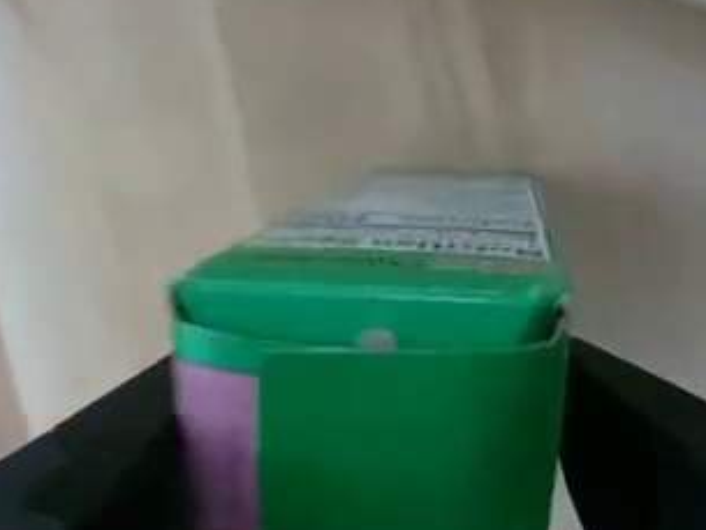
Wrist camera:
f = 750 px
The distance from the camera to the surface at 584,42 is 0.18 m.
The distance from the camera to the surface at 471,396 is 0.07 m.
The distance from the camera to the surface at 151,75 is 0.20 m.
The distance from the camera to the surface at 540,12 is 0.18 m.
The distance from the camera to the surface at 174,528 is 0.08 m.
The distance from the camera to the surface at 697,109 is 0.18 m.
